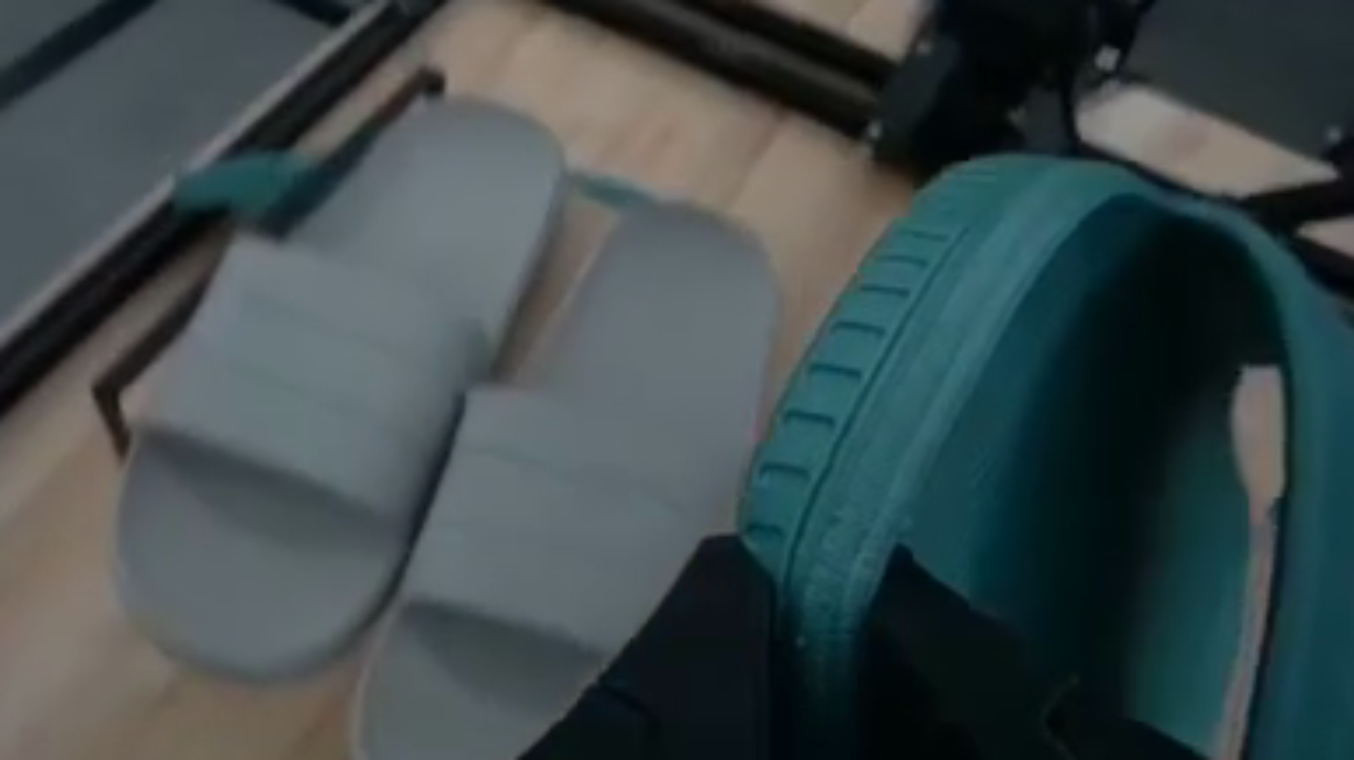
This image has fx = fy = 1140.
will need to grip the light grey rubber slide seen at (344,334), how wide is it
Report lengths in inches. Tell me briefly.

About 3.6 inches, judging by the image.

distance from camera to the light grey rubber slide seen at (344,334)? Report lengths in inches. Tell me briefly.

Roughly 14.5 inches from the viewpoint.

